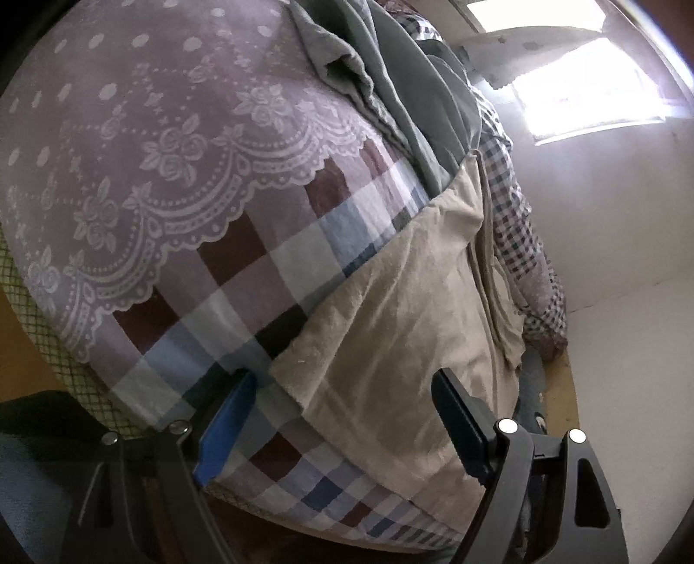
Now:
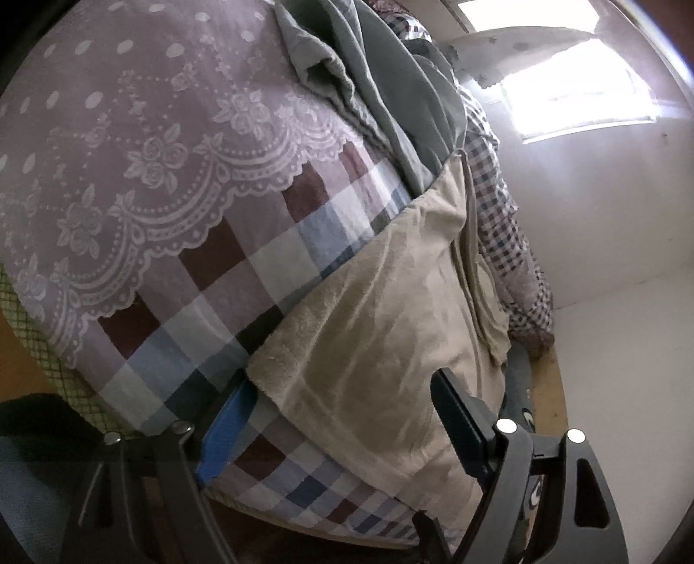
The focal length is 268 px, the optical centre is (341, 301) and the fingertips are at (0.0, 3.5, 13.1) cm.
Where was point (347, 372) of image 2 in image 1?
[369, 374]
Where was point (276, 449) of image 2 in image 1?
[294, 449]
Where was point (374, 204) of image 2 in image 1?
[395, 201]
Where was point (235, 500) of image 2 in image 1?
[249, 502]
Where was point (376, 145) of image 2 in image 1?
[394, 143]
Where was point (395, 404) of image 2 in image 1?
[415, 405]
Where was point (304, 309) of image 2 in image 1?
[331, 309]
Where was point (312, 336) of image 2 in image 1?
[341, 336]
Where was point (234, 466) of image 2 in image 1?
[250, 466]
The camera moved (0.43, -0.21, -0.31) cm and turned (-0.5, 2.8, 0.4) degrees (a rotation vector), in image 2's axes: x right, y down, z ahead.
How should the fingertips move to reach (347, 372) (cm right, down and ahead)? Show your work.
Match in image 1: (369, 374)
Lens distortion: small
With the camera's turn undone = (369, 374) rotated by (0.5, -2.8, -0.4) degrees = (356, 371)
Parallax in x = 356 - 347 = 9 px, too small to triangulate
Estimated depth: about 13.4 cm
Right of the camera: about 0.3 cm
Down from the camera: about 3.7 cm
From the fingertips = (right, down, depth) - fingertips = (0.3, 3.7, 13.4) - (0.0, 3.5, 13.1) = (0.3, 0.2, 0.3) cm
Is that point where the fingertips would close? yes
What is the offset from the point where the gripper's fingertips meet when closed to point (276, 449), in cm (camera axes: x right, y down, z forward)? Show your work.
Match in image 1: (294, 449)
Lens distortion: too large to triangulate
Estimated depth: about 12.6 cm
Right of the camera: about -3.6 cm
Down from the camera: about 8.0 cm
From the fingertips = (right, down, depth) - fingertips = (-3.6, 8.0, 12.6) - (0.0, 3.5, 13.1) = (-3.6, 4.5, -0.5) cm
Is that point where the fingertips would close? no
